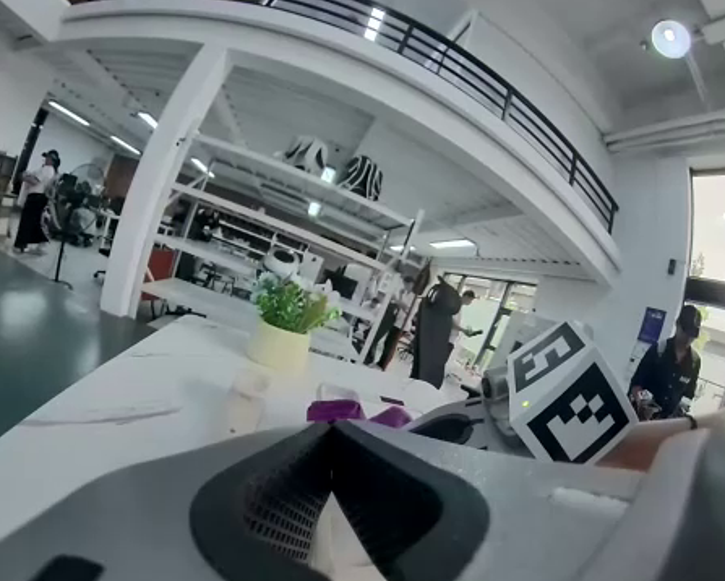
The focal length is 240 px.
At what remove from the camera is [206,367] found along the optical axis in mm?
331

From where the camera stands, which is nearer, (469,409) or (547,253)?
(469,409)

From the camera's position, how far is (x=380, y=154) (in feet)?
9.004

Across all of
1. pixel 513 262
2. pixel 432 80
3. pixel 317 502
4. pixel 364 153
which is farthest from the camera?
pixel 513 262

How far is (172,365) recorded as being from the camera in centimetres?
29.0

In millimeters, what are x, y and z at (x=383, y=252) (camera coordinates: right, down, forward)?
(218, -389, 2490)

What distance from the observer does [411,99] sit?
170.4cm

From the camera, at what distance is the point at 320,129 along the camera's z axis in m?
2.685

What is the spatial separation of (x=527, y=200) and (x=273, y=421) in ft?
9.074

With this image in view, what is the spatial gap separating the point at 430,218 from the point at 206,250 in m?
3.524

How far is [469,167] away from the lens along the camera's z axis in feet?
6.875

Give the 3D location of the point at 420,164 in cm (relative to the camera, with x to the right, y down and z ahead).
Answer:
(70.9, -147.0, 269.8)

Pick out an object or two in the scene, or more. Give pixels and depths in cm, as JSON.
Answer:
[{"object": "handset", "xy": [245, 400], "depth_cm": 25.3}]

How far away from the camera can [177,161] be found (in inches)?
56.99

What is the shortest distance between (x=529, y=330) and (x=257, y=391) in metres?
4.170

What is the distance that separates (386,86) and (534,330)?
143.86 inches

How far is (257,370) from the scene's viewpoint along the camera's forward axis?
0.397 metres

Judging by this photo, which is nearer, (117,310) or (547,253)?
(117,310)
